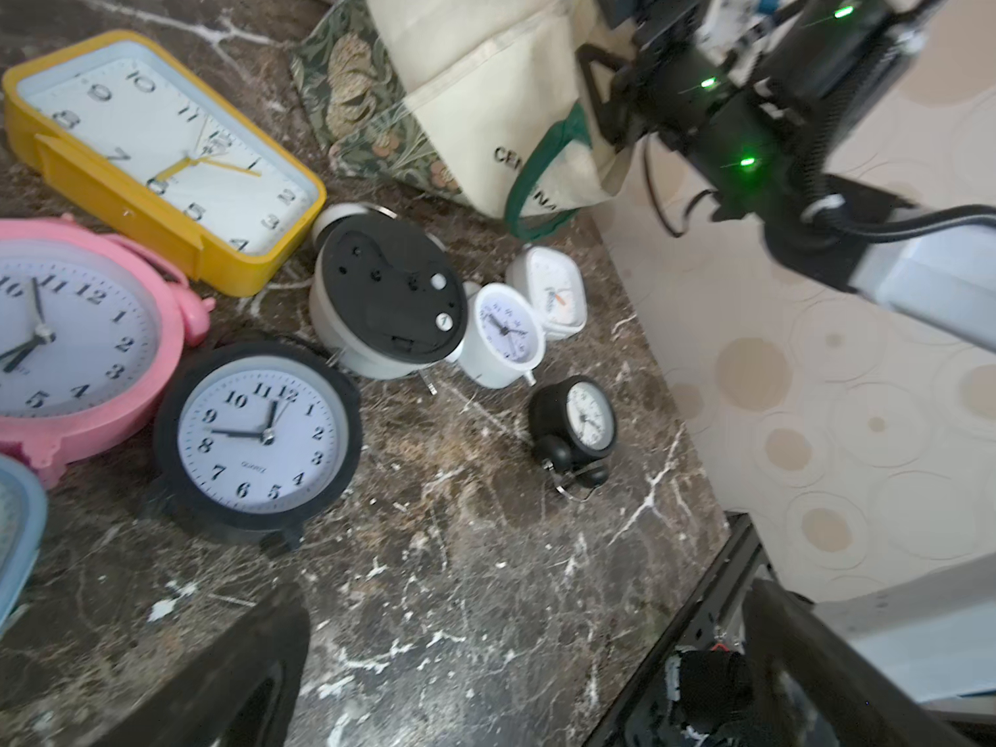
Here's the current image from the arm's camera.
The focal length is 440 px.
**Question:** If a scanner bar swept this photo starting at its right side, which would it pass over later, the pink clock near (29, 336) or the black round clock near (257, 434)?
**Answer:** The pink clock

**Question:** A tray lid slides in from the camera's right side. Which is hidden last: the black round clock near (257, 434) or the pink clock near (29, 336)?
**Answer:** The pink clock

